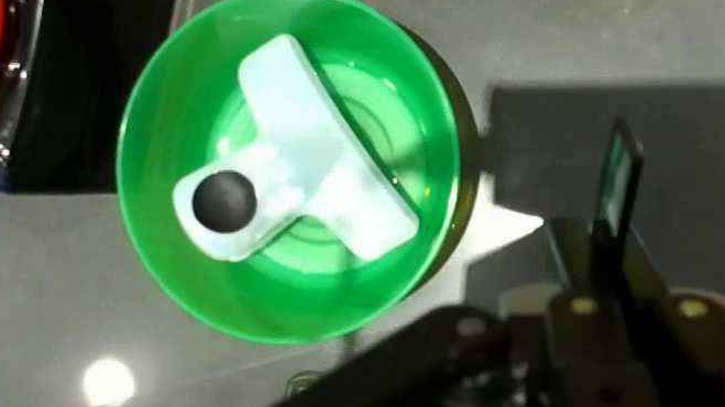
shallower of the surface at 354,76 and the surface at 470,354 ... surface at 470,354
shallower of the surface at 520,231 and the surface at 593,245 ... surface at 593,245
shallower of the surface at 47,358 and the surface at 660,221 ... surface at 660,221
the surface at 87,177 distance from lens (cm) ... 31.4
